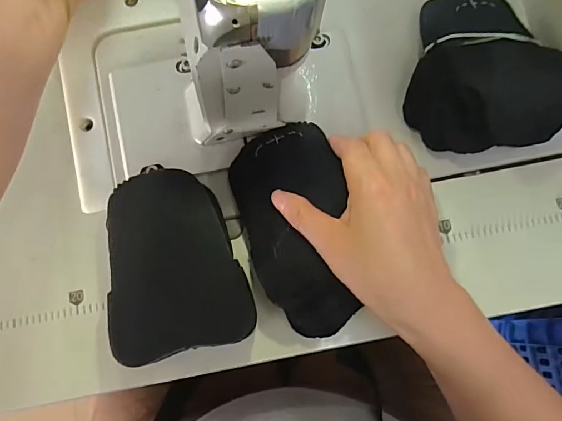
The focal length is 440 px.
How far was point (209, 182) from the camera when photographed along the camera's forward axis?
0.359 metres

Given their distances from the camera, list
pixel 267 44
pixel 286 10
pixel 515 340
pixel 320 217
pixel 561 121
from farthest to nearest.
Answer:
pixel 515 340
pixel 561 121
pixel 320 217
pixel 267 44
pixel 286 10

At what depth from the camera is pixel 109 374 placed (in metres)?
0.321

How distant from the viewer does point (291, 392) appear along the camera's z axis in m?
0.406

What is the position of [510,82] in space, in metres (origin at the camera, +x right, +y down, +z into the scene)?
(0.164, -0.092, 0.324)

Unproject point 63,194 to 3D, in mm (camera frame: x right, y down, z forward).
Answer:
(-181, -14, 354)

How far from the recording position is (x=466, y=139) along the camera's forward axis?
33.0 centimetres

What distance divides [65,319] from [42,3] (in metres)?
0.227

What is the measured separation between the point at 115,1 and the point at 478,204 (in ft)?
1.162

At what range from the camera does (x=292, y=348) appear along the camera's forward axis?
1.092ft

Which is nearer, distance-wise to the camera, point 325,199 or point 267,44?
point 267,44

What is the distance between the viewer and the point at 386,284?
0.878ft

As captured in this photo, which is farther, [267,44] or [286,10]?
[267,44]

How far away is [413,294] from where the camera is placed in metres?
0.260

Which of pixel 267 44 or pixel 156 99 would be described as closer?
pixel 267 44

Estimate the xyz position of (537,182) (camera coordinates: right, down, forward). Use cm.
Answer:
(21.0, -2.3, 37.1)

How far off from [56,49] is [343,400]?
0.365 m

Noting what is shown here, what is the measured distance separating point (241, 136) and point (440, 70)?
158 millimetres

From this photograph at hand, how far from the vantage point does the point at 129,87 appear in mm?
357

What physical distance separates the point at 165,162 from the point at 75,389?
18.4 cm

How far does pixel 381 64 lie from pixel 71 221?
11.33 inches

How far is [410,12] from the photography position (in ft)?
1.234

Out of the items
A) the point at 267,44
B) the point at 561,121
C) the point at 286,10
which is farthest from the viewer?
the point at 561,121
